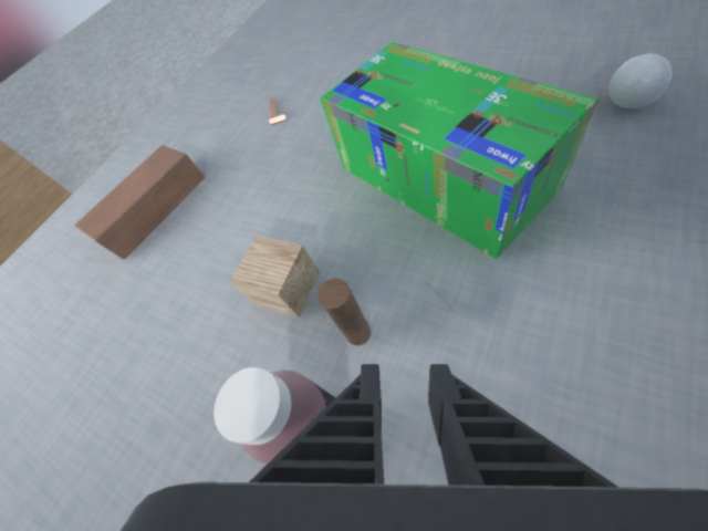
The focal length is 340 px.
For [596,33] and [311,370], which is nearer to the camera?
[311,370]

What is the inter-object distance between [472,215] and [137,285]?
32.4cm

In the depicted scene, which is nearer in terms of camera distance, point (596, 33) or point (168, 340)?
point (168, 340)

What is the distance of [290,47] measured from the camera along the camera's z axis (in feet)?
1.75

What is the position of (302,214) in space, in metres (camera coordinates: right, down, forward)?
(-0.052, -0.052, 0.343)

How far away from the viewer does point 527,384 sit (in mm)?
221

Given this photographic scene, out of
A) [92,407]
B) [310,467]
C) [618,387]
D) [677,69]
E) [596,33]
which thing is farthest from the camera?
[596,33]

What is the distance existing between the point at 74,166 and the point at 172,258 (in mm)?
2379

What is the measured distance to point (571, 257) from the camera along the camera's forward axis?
0.26 metres

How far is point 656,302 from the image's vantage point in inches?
9.00

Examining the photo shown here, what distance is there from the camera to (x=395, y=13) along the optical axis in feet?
1.68

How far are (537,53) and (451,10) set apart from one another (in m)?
0.16

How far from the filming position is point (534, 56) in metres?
0.39

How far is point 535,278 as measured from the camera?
25.6 centimetres

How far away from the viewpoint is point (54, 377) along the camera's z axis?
0.31 m

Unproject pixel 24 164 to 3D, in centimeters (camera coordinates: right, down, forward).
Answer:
(-146.1, -44.9, 151.5)

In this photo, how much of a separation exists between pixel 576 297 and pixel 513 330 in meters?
0.05

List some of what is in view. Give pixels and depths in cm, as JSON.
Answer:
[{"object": "bottle", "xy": [267, 409], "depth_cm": 14.2}, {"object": "ball", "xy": [641, 81], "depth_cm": 28.7}, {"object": "cylinder", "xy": [344, 311], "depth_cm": 20.8}, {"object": "cube", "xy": [277, 276], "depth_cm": 25.5}, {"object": "box", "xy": [457, 141], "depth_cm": 23.0}, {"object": "hex key", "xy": [273, 113], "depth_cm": 43.3}]
